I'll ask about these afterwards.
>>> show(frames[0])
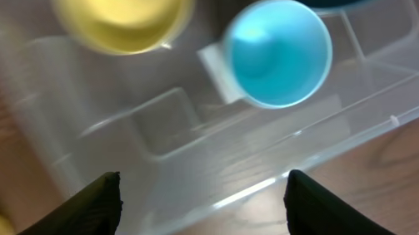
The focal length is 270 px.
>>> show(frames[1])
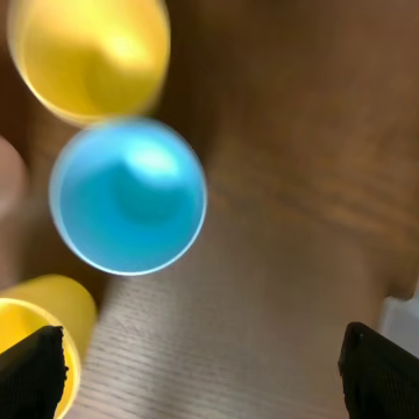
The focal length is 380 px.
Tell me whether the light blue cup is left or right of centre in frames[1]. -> left
